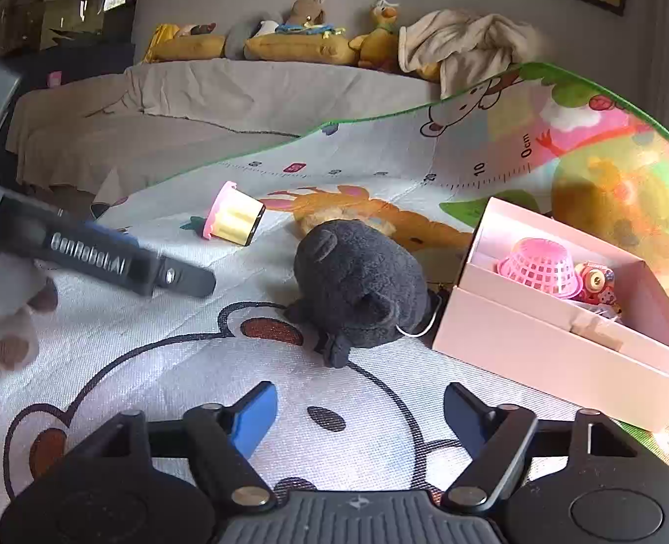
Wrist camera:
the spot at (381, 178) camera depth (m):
0.619
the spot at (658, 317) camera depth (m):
0.228
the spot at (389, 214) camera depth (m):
0.453
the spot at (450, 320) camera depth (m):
0.219
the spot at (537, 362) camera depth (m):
0.202
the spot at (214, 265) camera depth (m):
0.292
